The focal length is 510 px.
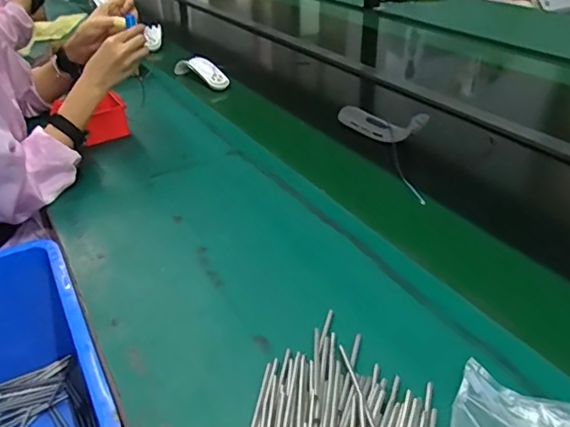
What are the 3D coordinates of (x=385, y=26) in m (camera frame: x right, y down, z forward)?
(0.398, -0.744, 2.070)

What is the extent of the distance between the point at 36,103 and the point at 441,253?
88.0 centimetres

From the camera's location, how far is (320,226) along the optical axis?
0.753 metres

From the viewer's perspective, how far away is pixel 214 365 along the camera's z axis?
1.771 feet

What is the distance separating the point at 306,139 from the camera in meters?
0.995

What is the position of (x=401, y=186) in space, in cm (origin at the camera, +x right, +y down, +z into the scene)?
(18.4, -4.2, 82.8)

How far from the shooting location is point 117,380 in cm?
52.2

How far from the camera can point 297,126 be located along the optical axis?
1051 mm

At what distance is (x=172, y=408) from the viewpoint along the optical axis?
49.5 centimetres

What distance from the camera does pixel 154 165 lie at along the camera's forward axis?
2.933 ft

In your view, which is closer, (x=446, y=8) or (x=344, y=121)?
(x=344, y=121)

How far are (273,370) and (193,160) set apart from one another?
0.481 meters

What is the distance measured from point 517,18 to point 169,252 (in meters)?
2.076

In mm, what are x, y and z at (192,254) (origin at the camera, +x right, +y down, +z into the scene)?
(-127, 56, 696)

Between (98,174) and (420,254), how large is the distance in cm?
55.9

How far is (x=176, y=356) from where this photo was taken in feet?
1.808

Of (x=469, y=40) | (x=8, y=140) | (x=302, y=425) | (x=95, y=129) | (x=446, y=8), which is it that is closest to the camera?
(x=302, y=425)

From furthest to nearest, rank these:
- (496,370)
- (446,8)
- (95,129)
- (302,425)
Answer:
(446,8) > (95,129) > (496,370) > (302,425)

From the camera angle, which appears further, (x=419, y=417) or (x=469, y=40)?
(x=469, y=40)

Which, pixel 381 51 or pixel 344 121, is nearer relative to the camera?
pixel 344 121

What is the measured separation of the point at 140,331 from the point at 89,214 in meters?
0.283

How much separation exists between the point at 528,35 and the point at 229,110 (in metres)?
1.731

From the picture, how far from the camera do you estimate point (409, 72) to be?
2.360 m
